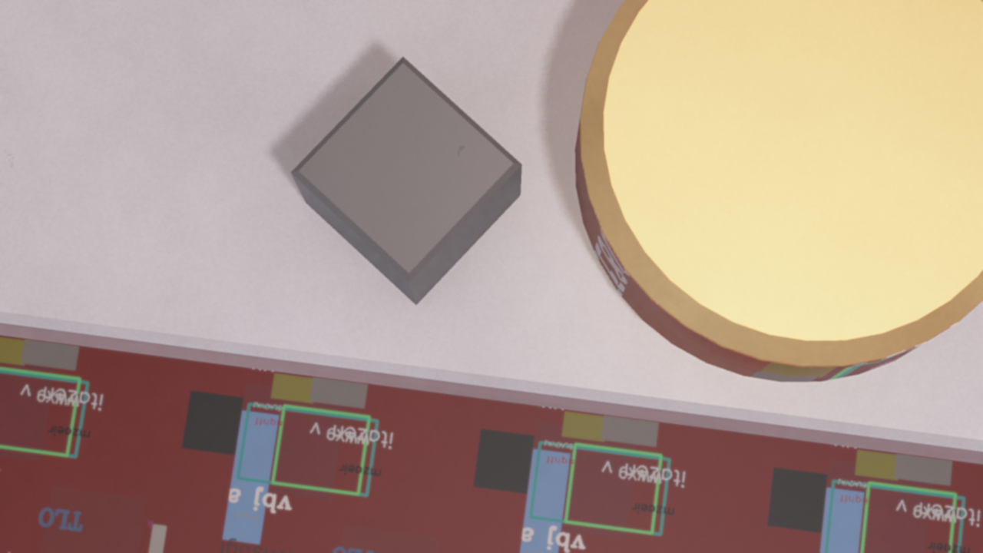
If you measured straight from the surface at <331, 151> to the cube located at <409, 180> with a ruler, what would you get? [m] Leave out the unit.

0.015

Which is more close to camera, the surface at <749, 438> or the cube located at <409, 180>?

cube located at <409, 180>

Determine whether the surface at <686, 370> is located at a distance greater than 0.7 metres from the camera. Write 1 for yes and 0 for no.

0

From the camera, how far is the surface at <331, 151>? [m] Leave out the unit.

0.357

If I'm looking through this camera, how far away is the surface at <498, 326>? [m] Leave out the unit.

0.381

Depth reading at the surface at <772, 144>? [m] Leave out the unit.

0.350

